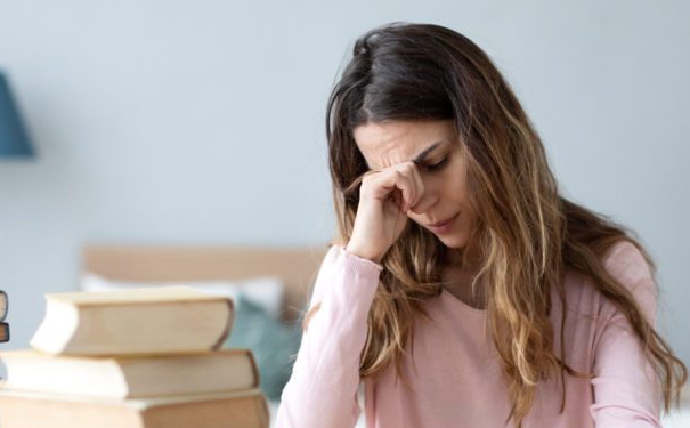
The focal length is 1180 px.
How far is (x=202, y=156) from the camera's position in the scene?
393cm

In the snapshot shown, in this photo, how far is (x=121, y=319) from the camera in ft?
3.05

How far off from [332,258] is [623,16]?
2.61 meters

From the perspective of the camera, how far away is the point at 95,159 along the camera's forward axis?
12.9 ft

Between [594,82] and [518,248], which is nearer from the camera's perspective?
[518,248]

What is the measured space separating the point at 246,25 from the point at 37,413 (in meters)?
3.06

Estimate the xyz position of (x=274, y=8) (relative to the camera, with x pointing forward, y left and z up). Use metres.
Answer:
(3.93, 0.23, 0.68)

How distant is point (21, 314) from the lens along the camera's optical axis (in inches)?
153

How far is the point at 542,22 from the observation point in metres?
3.93

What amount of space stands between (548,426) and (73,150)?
2.60m

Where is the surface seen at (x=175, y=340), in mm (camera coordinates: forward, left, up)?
(937, 134, -100)

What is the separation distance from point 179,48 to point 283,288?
0.86 meters

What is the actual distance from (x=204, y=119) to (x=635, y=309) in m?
2.57

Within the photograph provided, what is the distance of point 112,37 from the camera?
3917 millimetres

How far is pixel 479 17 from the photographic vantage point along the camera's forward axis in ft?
12.9

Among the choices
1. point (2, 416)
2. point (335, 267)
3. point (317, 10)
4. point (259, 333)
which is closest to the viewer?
point (2, 416)

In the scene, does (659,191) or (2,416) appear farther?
(659,191)

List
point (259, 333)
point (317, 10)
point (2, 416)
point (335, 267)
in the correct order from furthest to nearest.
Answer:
point (317, 10) → point (259, 333) → point (335, 267) → point (2, 416)

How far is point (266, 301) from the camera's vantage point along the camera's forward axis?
3.69 meters

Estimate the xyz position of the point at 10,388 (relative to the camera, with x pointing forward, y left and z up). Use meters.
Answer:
(1.01, 0.28, -0.15)

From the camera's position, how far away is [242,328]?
3.36m

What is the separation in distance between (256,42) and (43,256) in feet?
3.24

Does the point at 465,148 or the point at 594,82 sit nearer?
the point at 465,148
